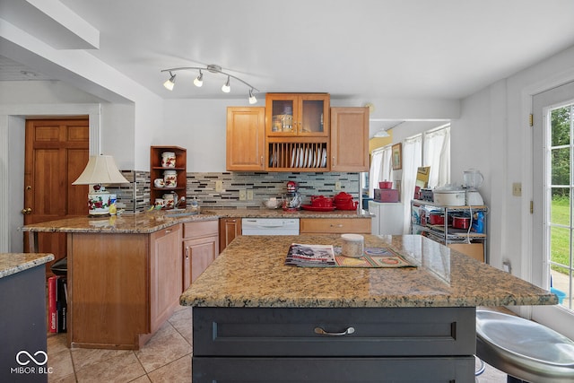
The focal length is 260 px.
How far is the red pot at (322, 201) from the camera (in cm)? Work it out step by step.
Opposite edges: (310, 201), (332, 201)
True span ≈ 26.3 cm
Apparent span = 332 - 310 = 22 px
Distance = focal length * true span / apparent span = 260 * 26.3 / 22 = 310.8 cm
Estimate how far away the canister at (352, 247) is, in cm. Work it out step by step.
Opposite edges: (352, 233), (352, 257)
True span ≈ 10.6 cm
Apparent span = 257 - 233 = 24 px
Distance = focal length * true span / apparent span = 260 * 10.6 / 24 = 114.8 cm
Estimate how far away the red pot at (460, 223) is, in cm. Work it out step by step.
Opposite edges: (452, 223), (469, 223)
True span ≈ 20.5 cm
Apparent span = 469 - 452 = 17 px
Distance = focal length * true span / apparent span = 260 * 20.5 / 17 = 313.5 cm
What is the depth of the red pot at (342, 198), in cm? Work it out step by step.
Opposite edges: (333, 199), (353, 198)
True span ≈ 25.0 cm
Apparent span = sqrt((353 - 333)^2 + (199 - 198)^2) = 20 px
Distance = focal length * true span / apparent span = 260 * 25.0 / 20 = 325.0 cm
